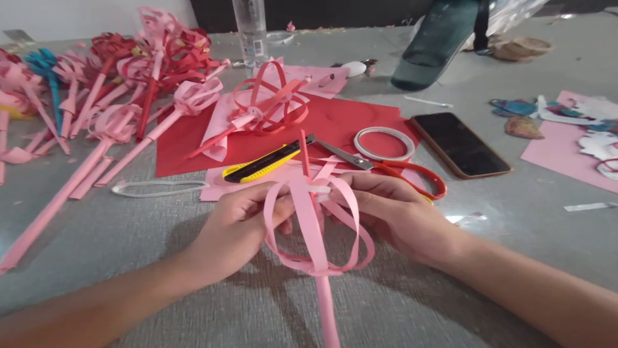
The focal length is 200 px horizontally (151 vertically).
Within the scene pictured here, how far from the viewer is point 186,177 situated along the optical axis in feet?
0.885

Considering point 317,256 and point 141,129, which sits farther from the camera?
point 141,129

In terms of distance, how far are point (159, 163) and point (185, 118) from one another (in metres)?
0.131

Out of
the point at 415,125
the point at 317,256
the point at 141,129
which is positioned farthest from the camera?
the point at 415,125

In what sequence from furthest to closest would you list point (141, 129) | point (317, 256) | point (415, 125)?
point (415, 125)
point (141, 129)
point (317, 256)

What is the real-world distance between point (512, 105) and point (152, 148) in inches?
25.51

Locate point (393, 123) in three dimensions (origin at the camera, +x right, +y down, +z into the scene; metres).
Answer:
(0.141, -0.113, 0.380)

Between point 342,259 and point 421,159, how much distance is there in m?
0.229

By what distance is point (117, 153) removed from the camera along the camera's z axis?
287mm

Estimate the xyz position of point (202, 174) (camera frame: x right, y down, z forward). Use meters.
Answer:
(-0.156, 0.000, 0.276)

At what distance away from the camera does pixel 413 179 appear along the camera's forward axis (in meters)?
0.301

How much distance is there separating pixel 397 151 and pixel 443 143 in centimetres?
19.7

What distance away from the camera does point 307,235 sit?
0.140 meters

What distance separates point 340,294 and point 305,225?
0.130m

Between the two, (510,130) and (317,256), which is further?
(510,130)

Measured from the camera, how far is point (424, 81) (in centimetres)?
44.5

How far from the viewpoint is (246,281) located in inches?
7.53

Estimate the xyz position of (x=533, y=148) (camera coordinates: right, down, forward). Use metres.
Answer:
(0.347, -0.050, 0.370)

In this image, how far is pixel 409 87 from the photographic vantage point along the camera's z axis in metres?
0.461

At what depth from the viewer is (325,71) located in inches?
18.31

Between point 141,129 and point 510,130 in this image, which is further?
point 510,130

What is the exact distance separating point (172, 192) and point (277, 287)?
0.677ft

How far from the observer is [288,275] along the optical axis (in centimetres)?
20.1
